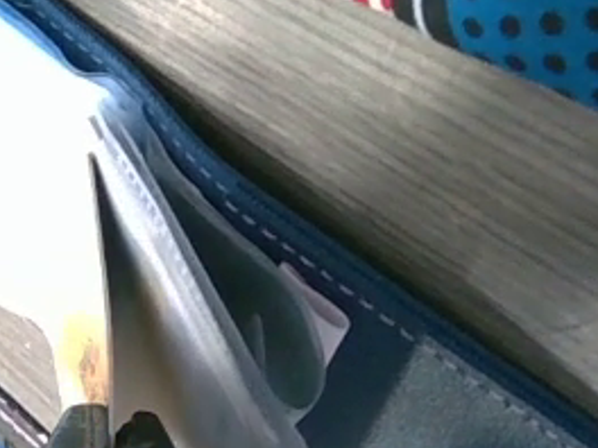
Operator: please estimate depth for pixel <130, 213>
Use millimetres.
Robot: Roughly 132 millimetres.
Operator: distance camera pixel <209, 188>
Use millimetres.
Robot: Roughly 133 millimetres.
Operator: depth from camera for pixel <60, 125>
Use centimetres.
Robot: Roughly 14.5 centimetres.
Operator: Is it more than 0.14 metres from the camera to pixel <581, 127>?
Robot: No.
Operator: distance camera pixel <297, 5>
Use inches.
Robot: Roughly 4.2 inches.
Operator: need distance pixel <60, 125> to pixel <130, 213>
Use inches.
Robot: Roughly 0.9 inches.
